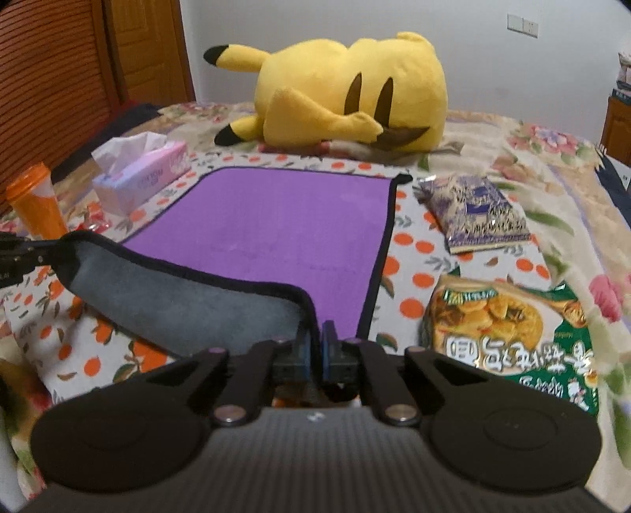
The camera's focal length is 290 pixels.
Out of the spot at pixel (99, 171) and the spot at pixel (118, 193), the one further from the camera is the spot at pixel (99, 171).
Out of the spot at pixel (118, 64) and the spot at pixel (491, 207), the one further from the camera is the spot at pixel (118, 64).
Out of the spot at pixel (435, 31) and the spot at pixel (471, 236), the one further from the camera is the spot at pixel (435, 31).
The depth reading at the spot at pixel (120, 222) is 35.3 centimetres.
